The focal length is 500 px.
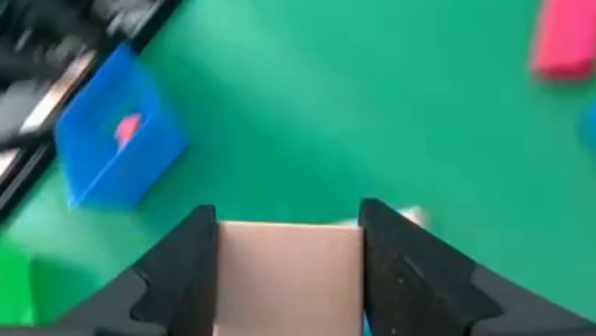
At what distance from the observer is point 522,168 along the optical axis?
10.50 inches

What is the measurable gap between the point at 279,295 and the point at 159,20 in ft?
1.78

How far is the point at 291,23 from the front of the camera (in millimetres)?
435

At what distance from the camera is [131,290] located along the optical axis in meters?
0.07

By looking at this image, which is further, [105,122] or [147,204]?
[105,122]

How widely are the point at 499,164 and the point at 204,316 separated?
0.23 metres

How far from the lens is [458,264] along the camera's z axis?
3.13 inches

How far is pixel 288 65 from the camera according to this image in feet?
1.36

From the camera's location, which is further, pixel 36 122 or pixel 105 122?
pixel 36 122

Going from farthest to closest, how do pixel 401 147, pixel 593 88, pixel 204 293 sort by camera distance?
pixel 401 147, pixel 593 88, pixel 204 293

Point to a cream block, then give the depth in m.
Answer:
(288,298), 0.095 m

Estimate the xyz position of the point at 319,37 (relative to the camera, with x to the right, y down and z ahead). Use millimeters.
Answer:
(17, -106, 404)

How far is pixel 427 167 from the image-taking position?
0.30 metres

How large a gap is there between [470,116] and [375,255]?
226mm

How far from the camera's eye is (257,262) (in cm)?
9.4

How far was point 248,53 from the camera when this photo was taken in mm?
455

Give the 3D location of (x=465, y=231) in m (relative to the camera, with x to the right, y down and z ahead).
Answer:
(0.084, 0.032, 0.270)

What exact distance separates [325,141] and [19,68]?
0.21 metres
